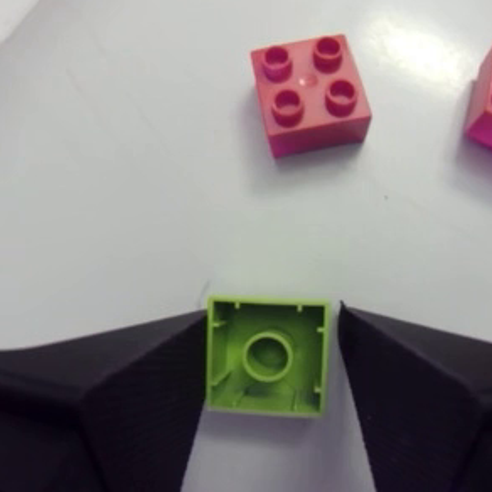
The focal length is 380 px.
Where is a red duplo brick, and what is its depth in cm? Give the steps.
Position in the image: (312, 95)
Endpoints: (260, 104), (361, 86)
Span in the image = √((361 - 260)² + (104 - 86)²) = 103 px
Physical span ≈ 3.0 cm
Distance = focal length × physical span / span in the image = 380 × 3.0 / 103 = 11.1 cm
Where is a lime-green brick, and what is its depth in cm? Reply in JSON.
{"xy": [267, 373], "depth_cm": 9.7}
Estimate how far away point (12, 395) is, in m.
0.036
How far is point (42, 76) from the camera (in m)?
0.144
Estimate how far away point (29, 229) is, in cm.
13.0
